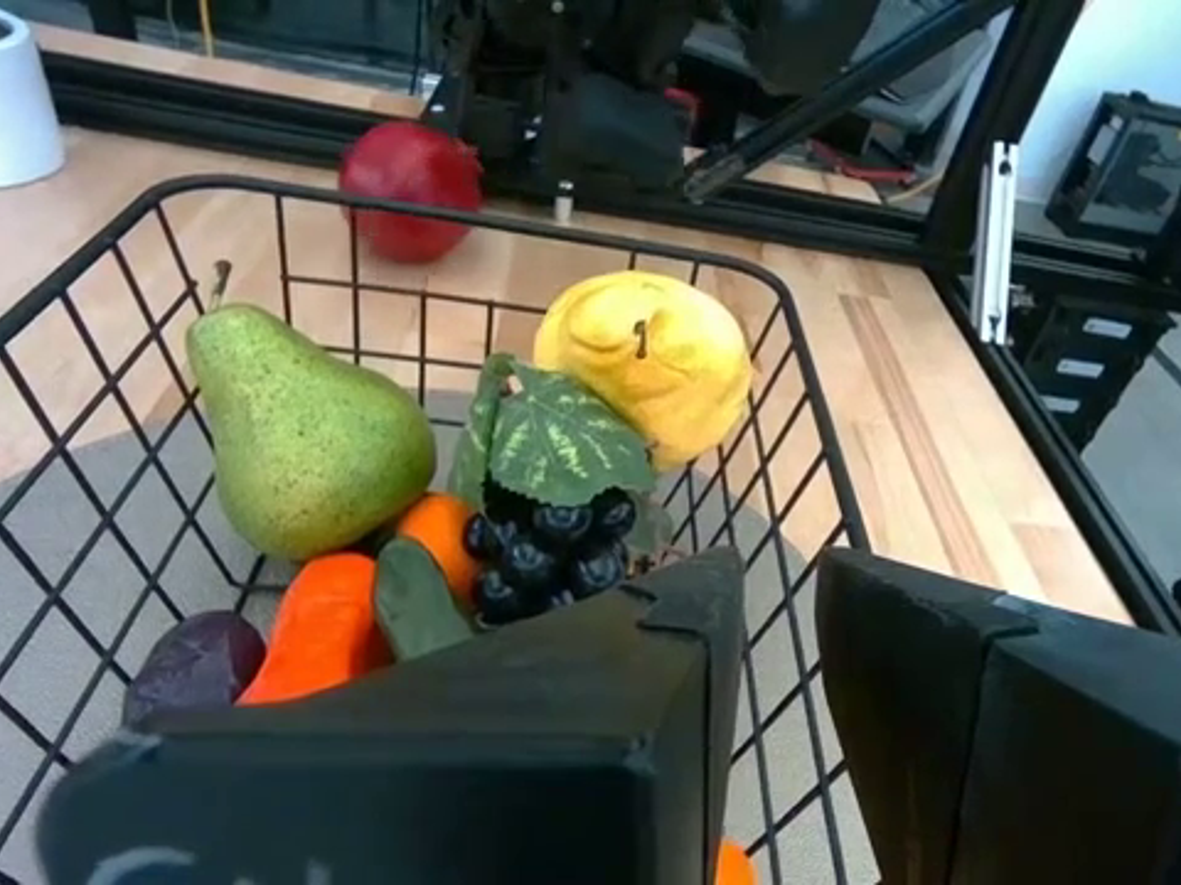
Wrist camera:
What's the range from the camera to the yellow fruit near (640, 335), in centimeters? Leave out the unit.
25.8
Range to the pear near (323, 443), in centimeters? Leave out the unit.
24.9
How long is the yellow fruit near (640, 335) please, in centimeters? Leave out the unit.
7.4
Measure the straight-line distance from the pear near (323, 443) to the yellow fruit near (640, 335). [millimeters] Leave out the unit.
105
